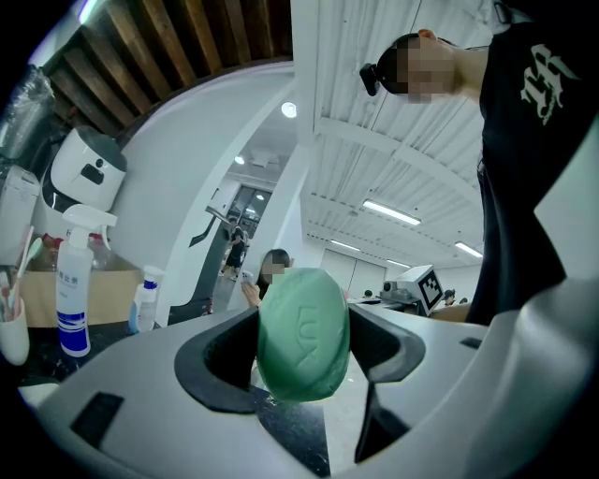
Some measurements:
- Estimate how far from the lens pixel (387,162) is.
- approx. 1.62 metres
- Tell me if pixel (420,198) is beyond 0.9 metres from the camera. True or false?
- true
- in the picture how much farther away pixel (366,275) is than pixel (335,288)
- approx. 4.57 metres
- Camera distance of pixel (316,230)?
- approx. 4.66 metres
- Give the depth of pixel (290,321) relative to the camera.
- approx. 0.08 metres
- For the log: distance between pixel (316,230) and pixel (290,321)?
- approx. 4.61 metres
